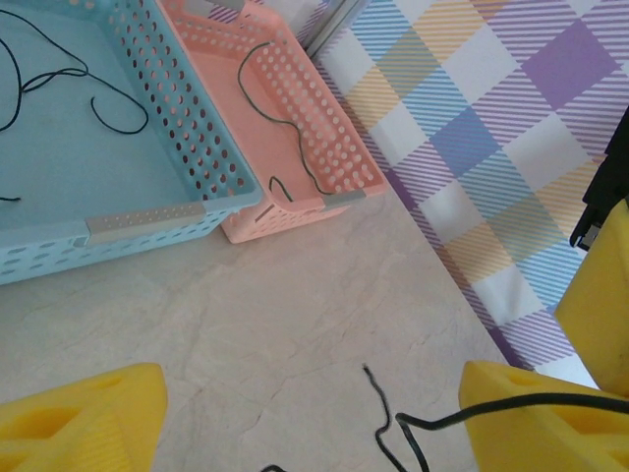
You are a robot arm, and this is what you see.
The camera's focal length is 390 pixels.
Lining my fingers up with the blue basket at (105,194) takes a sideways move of 168 mm left.
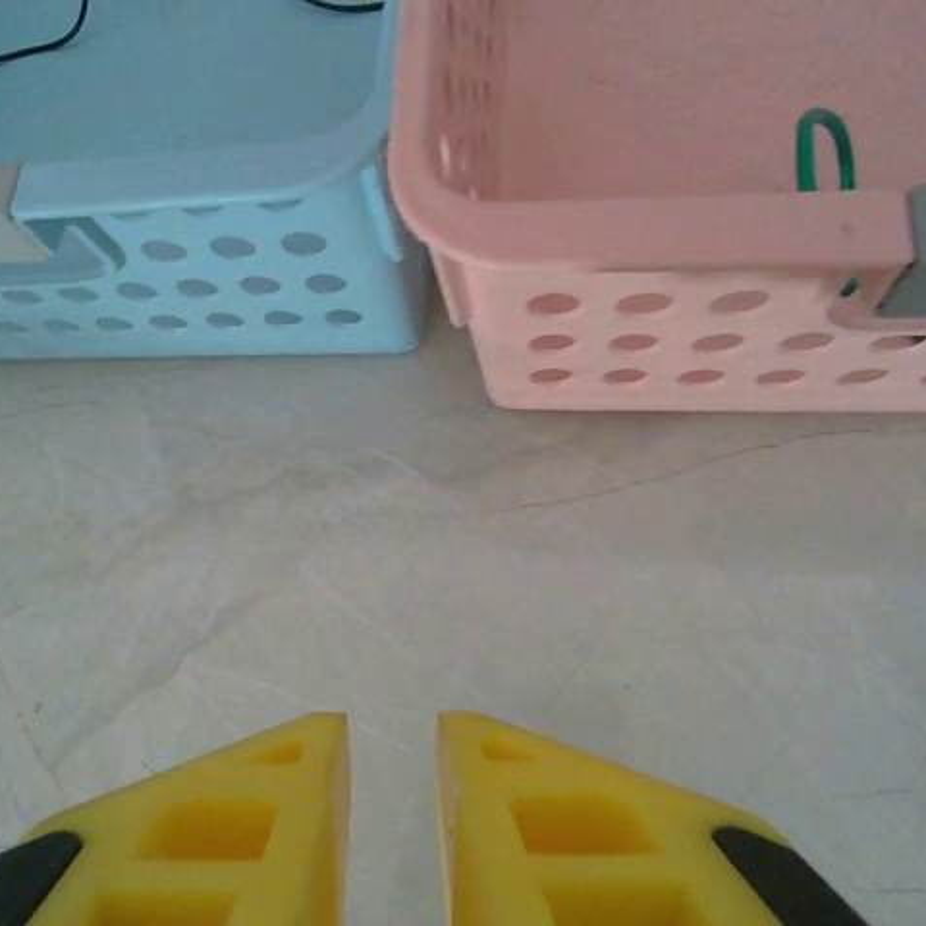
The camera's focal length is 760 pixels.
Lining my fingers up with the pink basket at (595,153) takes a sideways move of 54 mm right.
